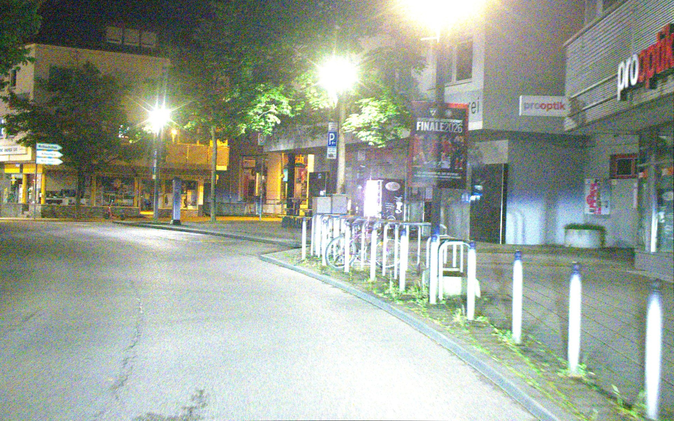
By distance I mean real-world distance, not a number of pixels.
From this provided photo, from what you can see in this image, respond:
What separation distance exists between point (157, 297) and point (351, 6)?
17.3 m

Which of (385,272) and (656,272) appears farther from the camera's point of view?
(656,272)

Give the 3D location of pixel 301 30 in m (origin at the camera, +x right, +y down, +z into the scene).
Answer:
(-0.89, -4.71, 32.41)

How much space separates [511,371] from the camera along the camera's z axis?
1011 centimetres

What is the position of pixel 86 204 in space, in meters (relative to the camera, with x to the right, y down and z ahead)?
(-13.36, -0.13, 64.83)

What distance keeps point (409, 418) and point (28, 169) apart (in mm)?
65872

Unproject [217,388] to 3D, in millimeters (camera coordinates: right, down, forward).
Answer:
(-936, 1448, 9635)

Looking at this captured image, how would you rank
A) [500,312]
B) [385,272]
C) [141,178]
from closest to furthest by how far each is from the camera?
[500,312]
[385,272]
[141,178]

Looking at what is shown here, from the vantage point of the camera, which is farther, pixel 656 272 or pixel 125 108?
pixel 125 108

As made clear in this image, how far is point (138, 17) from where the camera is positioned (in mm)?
72354

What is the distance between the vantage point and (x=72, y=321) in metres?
14.3

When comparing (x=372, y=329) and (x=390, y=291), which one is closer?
(x=372, y=329)

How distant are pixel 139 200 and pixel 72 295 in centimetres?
5488

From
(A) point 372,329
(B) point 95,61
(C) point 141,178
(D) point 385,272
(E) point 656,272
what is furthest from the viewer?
(C) point 141,178

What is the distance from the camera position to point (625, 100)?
2112 cm

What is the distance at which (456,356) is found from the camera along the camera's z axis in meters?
11.6

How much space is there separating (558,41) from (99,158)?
36724 millimetres

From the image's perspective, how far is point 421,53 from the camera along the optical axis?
34.0m

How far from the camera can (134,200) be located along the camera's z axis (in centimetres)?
7179

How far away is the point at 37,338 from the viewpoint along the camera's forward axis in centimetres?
1257

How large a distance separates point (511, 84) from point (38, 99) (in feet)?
130

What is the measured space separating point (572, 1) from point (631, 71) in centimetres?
1579

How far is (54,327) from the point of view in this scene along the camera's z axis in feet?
44.6
